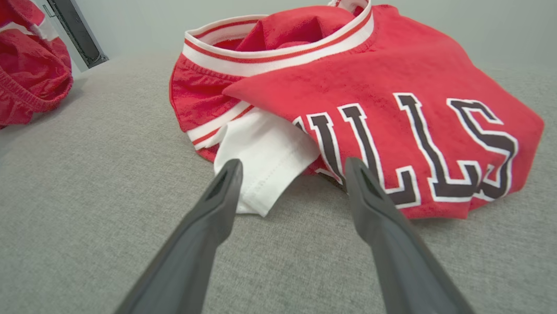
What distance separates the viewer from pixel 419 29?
0.200m

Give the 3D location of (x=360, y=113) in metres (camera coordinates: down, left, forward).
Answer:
(-0.023, -0.044, 0.138)

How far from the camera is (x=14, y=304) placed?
16.2cm

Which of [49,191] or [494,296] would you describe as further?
[49,191]

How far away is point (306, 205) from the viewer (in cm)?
16.9

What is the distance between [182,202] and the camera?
0.620 ft

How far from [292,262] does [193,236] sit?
87 millimetres

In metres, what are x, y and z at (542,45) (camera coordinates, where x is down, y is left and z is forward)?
(-0.235, -0.558, 0.499)

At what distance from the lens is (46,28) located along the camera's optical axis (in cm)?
31.7

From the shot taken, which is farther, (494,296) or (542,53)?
(542,53)

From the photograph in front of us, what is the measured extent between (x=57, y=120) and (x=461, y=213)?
429 millimetres

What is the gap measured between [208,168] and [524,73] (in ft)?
1.113

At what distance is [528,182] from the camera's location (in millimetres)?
157

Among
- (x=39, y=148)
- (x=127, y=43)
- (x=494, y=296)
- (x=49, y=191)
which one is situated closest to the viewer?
(x=494, y=296)

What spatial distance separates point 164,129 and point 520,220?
286mm

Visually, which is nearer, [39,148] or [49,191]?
[49,191]

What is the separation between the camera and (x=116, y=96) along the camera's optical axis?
0.341m

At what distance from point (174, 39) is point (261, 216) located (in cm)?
90.7

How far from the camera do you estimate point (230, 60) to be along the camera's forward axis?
0.619ft

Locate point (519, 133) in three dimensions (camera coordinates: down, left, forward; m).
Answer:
(-0.012, -0.127, 0.129)

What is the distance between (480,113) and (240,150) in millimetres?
139

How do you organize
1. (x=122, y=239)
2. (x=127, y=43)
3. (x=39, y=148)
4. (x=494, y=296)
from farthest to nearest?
(x=127, y=43), (x=39, y=148), (x=122, y=239), (x=494, y=296)

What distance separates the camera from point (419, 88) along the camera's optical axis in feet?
0.474
